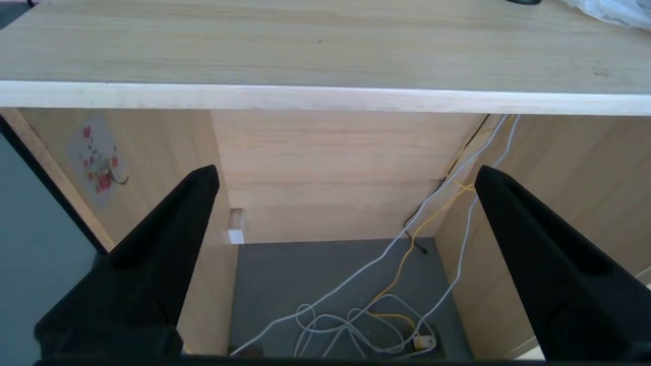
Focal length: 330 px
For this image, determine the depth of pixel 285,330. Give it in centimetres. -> 102.4
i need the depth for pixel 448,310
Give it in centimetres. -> 110.3
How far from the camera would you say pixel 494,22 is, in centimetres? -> 30.6
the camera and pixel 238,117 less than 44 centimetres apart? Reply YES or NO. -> NO
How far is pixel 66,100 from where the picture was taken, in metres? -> 0.201
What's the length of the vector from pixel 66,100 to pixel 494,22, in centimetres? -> 34.8
